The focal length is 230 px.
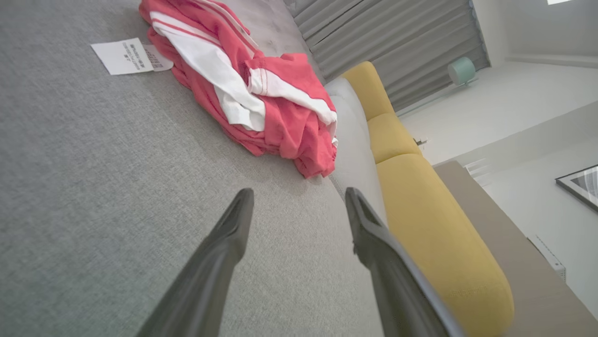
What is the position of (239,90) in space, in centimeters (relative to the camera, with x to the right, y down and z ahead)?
(-5.1, -7.5, 19.1)

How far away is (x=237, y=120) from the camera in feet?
0.624

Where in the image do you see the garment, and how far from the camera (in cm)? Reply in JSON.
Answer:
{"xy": [261, 88], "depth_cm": 20.4}

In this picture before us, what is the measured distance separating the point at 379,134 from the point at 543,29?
2224mm

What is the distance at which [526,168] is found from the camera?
168.6 centimetres

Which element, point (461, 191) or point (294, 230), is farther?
point (461, 191)

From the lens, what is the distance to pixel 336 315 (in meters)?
0.261

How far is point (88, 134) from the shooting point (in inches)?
4.97

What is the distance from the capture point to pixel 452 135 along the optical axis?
212.6cm

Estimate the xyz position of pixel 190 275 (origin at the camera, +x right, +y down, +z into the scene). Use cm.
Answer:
(-3.0, 2.7, 6.3)

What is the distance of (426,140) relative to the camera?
7.556ft

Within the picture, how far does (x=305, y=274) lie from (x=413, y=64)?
387.9 centimetres

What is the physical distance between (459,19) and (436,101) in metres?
1.114

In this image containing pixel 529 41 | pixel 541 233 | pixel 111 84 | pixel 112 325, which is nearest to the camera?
pixel 112 325

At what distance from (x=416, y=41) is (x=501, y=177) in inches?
92.97

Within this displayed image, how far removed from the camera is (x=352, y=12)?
3096 mm

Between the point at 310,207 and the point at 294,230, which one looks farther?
the point at 310,207

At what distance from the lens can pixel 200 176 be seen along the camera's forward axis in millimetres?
179
